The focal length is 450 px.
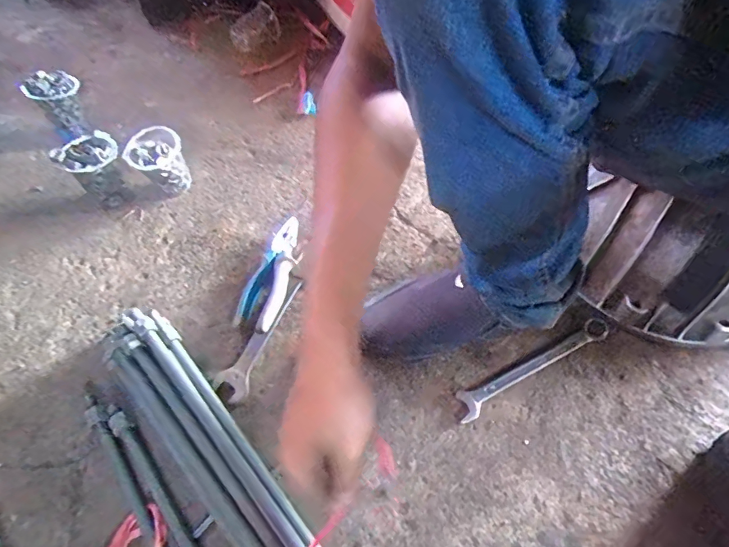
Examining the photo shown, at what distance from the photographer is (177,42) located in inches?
36.02

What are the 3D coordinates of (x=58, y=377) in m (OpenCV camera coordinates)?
(-0.352, 0.120, 0.514)

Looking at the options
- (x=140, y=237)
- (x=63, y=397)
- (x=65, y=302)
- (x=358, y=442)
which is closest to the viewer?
(x=358, y=442)

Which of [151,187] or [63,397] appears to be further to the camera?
[151,187]

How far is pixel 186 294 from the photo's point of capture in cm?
57.5

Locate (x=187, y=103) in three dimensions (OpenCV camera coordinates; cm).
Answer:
(-33.8, -32.4, 85.1)

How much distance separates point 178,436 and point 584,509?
41.5 centimetres

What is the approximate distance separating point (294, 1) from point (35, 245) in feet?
2.31

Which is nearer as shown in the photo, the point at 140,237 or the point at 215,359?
the point at 215,359

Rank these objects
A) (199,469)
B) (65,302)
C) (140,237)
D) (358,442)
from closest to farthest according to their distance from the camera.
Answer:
(358,442)
(199,469)
(65,302)
(140,237)

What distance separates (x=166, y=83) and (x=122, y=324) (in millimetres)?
571

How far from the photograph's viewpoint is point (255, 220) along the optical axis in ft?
2.12

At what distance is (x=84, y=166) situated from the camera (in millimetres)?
587

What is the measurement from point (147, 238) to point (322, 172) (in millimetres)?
401

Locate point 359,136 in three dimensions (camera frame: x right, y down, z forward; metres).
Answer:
(-0.004, -0.105, 0.341)

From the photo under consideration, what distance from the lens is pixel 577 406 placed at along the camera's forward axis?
50.1 centimetres

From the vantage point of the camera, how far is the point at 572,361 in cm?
52.8

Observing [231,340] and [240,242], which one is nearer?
[231,340]

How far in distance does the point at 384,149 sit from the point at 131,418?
376 millimetres

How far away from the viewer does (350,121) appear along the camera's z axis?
1.116ft

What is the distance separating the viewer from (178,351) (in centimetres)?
49.3

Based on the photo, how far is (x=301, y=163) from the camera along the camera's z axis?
71.2cm

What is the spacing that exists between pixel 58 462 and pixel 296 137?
1.808 feet
